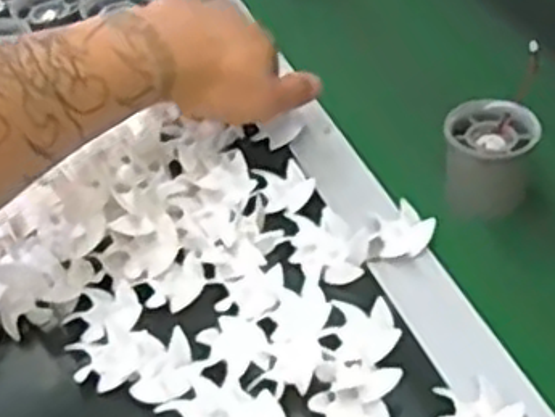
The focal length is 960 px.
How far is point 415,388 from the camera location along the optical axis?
18.79 inches

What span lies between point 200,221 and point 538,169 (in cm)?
36.4

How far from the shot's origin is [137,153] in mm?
633

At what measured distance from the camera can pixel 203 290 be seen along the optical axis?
54.7 cm

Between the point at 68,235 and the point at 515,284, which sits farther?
the point at 515,284

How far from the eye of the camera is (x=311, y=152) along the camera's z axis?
0.662 m

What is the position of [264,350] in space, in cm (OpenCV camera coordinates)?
(-0.7, 7.6, 51.0)

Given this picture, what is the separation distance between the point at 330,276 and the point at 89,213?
0.474ft

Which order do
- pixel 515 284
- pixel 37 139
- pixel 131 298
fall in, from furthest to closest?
pixel 515 284 > pixel 131 298 > pixel 37 139

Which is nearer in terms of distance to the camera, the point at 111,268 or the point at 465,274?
the point at 111,268

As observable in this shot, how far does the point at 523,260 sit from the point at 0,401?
18.11 inches

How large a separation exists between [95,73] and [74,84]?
0.049 feet

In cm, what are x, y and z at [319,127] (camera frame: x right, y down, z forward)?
(2.9, -5.6, 66.7)

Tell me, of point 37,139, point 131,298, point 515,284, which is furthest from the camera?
point 515,284

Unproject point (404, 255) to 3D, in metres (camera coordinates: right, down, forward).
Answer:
(0.074, 0.027, 0.557)

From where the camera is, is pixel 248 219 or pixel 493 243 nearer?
pixel 248 219

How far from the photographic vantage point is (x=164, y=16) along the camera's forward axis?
1.915 feet

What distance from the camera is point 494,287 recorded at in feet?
2.656

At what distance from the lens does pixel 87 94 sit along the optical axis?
0.495m

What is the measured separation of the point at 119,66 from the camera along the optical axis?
51.2 cm

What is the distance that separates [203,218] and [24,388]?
14.1 centimetres

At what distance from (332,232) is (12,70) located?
0.207 m

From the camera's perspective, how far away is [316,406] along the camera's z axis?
0.477 m
